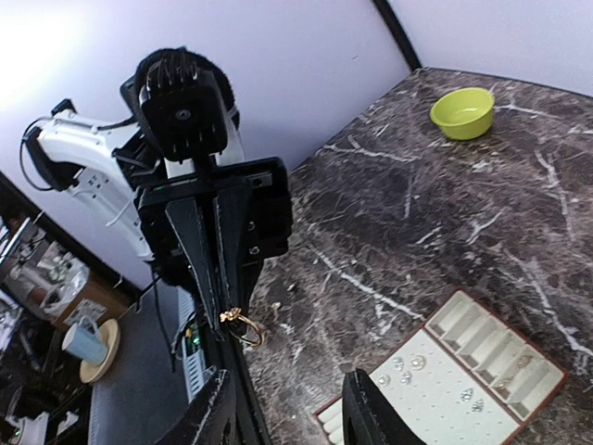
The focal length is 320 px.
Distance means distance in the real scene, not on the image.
- Work out how far the spot at pixel (304, 225) is from the spot at pixel (22, 348).
- Approximately 145.8 in.
- Can you tell me whether the spot at pixel (299, 176) or the spot at pixel (22, 348) is closer to the camera?
- The spot at pixel (299, 176).
- What's the distance from my viewpoint to the spot at pixel (99, 43)?
- Approximately 20.7 in.
- Report the depth value at the spot at pixel (196, 145).
- Approximately 6.0 in.
- Quick check: how far is the spot at pixel (378, 275) from the spot at pixel (258, 176)?
- Approximately 10.8 in.
- Work out how far the spot at pixel (299, 176) is from the spot at pixel (99, 43).
- Approximately 21.6 in.
- What's the z-distance of the spot at pixel (258, 176) from the camera?
- Approximately 7.8 in.
